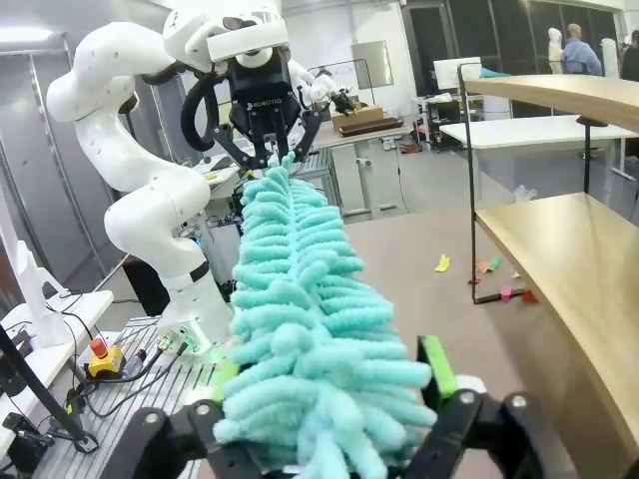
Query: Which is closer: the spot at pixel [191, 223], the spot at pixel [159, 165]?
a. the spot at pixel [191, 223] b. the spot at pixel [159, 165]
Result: b
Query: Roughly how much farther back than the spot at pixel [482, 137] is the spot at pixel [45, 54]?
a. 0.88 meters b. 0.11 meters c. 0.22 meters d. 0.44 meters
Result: a
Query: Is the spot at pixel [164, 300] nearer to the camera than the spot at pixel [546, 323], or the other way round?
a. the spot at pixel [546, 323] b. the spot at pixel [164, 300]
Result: a
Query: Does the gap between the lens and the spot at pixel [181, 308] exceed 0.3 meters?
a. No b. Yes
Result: b
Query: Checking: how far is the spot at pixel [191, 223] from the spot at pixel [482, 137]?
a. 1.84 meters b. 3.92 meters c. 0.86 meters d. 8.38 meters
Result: a
